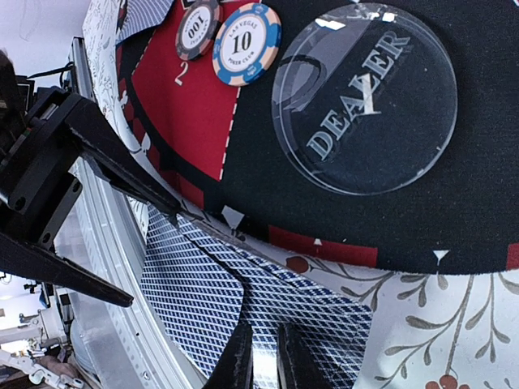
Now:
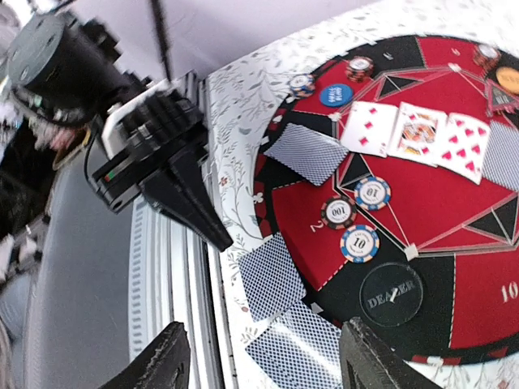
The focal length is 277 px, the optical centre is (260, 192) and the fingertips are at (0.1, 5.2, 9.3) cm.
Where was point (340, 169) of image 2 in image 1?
out of view
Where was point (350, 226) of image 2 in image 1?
[218, 30]
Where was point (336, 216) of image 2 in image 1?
[195, 36]
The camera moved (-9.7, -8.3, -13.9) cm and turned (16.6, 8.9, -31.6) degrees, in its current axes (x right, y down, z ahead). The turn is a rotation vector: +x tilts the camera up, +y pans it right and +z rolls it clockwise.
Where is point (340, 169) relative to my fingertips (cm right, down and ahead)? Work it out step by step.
Same point in image 1: out of view, so can't triangulate
Depth by eye ≈ 31.5 cm
Right of the camera ≈ 9.3 cm
Down from the camera ≈ -2.7 cm
Offset = (right, down, depth) − fingertips = (9.3, -2.7, 31.5) − (0.1, 5.2, 9.3) = (9.2, -7.9, 22.2) cm
Is that point where the fingertips would close? no
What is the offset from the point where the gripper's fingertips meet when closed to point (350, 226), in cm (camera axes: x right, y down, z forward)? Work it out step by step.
Same point in image 1: (218, 30)
Lens distortion: too large to triangulate
Depth by eye ≈ 27.6 cm
Right of the camera ≈ 9.3 cm
Down from the camera ≈ 3.5 cm
Offset = (right, down, depth) − fingertips = (9.3, 3.5, 27.6) − (0.1, 5.2, 9.3) = (9.2, -1.7, 18.3) cm
Is that point where the fingertips would close? no
